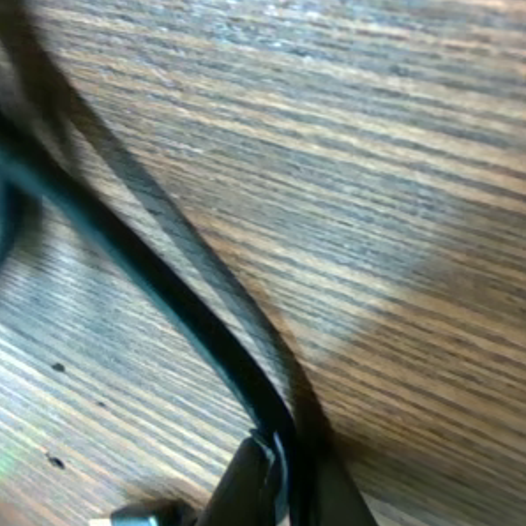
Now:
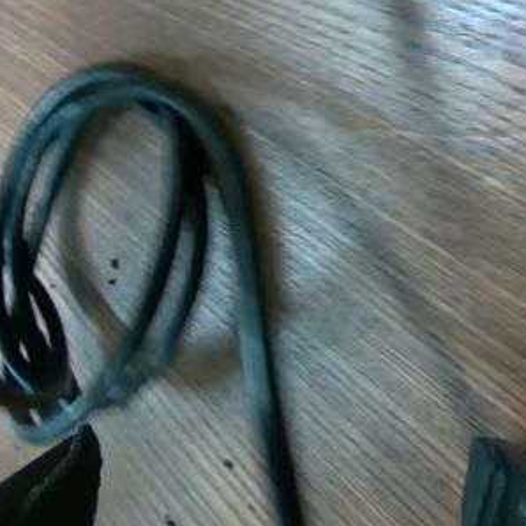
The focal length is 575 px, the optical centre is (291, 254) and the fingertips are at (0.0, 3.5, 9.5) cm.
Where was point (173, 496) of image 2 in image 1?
[41, 430]
